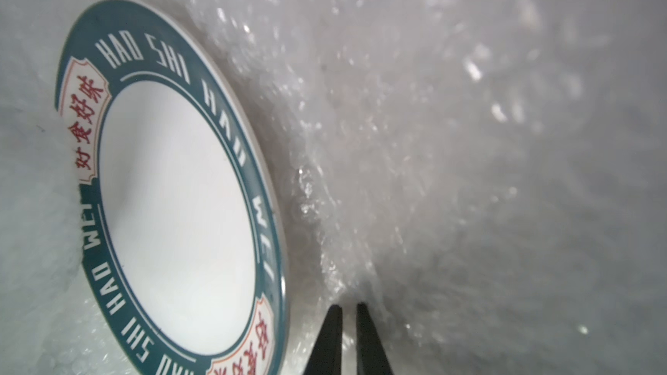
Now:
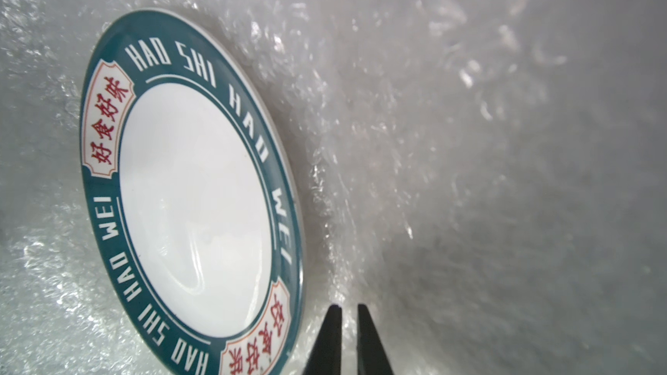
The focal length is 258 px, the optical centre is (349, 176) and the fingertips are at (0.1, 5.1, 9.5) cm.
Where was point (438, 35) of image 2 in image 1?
[437, 16]
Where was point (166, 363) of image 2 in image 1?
out of view
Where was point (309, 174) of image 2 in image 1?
[292, 179]
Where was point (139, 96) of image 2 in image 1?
[115, 96]
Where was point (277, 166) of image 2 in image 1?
[255, 173]
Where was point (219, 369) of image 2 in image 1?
out of view
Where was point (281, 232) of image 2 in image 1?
[263, 245]
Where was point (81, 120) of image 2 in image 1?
[56, 124]
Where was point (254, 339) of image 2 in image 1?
[240, 359]
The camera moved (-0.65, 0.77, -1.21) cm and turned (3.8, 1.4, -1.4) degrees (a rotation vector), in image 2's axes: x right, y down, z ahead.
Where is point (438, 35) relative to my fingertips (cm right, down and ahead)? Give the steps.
Same point in image 1: (437, 16)
Lens distortion: small
Corrected for the turn = (437, 16) rotated by (-3.8, -1.4, 1.4) degrees = (430, 42)
Parallax in x = 430 - 438 = -8 px, too small to triangulate
Estimated depth ≈ 7.7 cm
Right of the camera ≈ 2.7 cm
Down from the camera ≈ -3.9 cm
Offset = (right, down, depth) - fingertips = (2.7, -3.9, 7.7) - (0.1, 5.1, 9.5) = (2.6, -9.0, -1.8) cm
Between the fingers? no
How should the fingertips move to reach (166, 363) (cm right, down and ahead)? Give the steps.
Same point in image 1: out of view, so can't triangulate
Estimated depth ≈ 16.2 cm
Right of the camera ≈ -11.5 cm
Down from the camera ≈ 11.0 cm
Offset = (right, down, depth) - fingertips = (-11.5, 11.0, 16.2) - (0.1, 5.1, 9.5) = (-11.6, 5.9, 6.7) cm
Between the fingers? no
